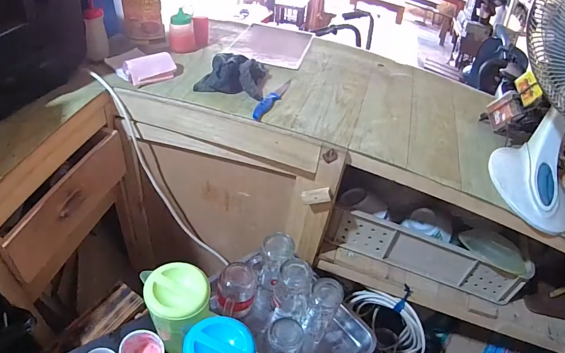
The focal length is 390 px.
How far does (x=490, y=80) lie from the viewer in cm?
332.5

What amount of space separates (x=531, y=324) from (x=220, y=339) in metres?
0.943

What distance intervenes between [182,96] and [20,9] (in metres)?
0.433

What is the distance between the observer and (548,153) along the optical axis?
754 millimetres

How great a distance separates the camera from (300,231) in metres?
0.969

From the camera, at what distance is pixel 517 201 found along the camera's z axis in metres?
0.740

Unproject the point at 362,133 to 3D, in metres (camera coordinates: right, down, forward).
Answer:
(0.174, -0.095, 0.832)

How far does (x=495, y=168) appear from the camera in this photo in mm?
818

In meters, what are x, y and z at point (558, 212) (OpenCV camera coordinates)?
(0.634, 0.056, 0.717)

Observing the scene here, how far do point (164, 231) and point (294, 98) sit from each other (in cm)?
59.9

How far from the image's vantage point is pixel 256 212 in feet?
3.308

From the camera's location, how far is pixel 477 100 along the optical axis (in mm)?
1109

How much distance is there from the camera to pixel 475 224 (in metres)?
1.015

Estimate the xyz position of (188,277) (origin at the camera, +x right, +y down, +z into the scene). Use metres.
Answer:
(-0.153, 0.166, 0.612)

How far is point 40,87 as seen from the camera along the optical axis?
0.846 meters

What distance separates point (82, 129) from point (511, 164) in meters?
1.016
